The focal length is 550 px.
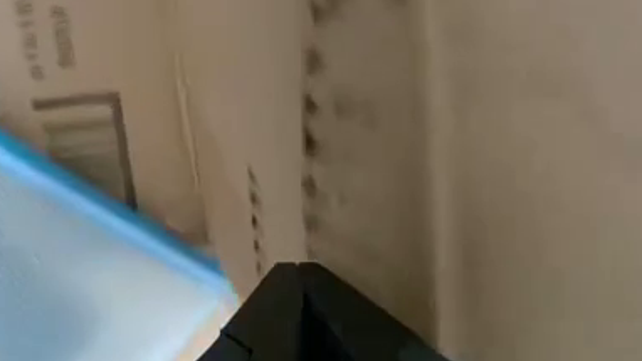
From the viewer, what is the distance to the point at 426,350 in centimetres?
7.1

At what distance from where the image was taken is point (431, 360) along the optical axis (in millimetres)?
68

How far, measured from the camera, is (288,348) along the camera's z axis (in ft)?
0.23

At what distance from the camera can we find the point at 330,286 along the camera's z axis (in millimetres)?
93

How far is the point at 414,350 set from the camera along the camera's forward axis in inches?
2.78

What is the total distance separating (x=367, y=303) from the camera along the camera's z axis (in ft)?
0.28

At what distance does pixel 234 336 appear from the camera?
0.234 feet
